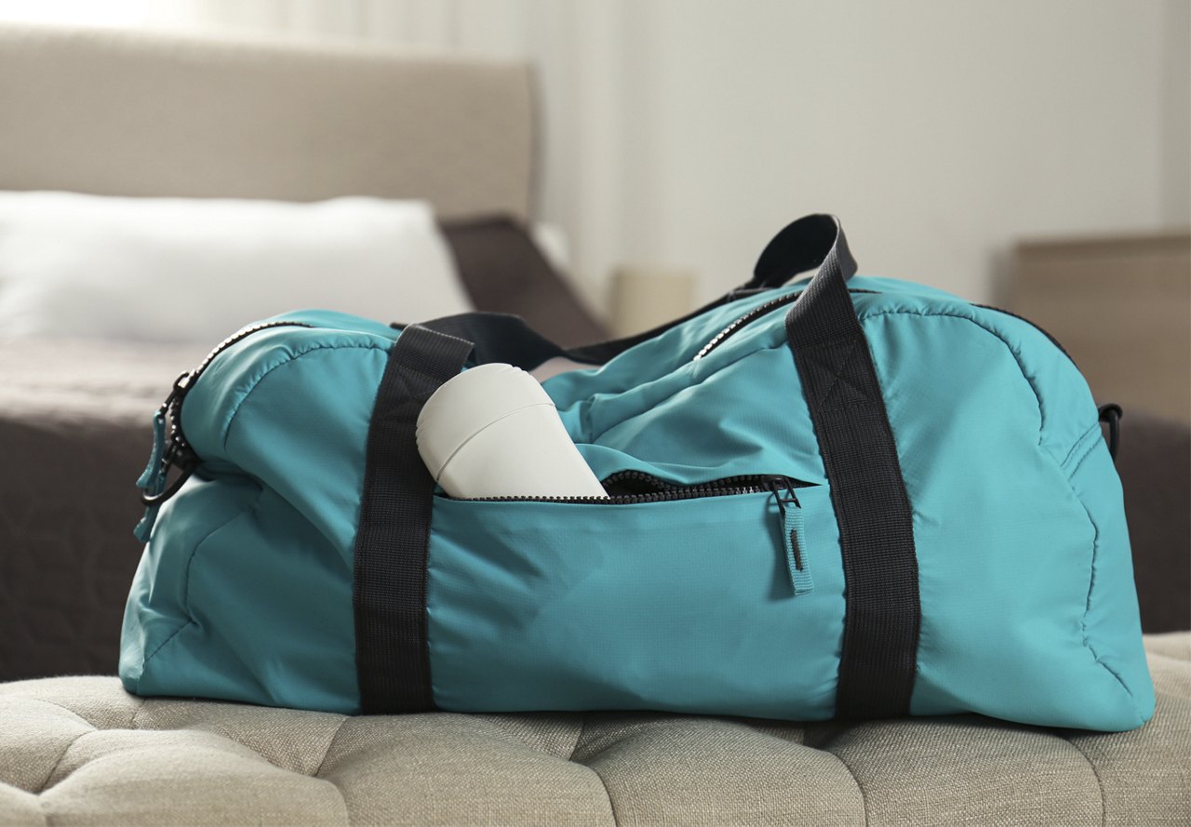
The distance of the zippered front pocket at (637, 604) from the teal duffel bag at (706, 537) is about five centimetres.
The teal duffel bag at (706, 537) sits eighty centimetres from the camera.
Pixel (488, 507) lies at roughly eighty-one centimetres from the camera.
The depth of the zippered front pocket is seventy-nine centimetres.
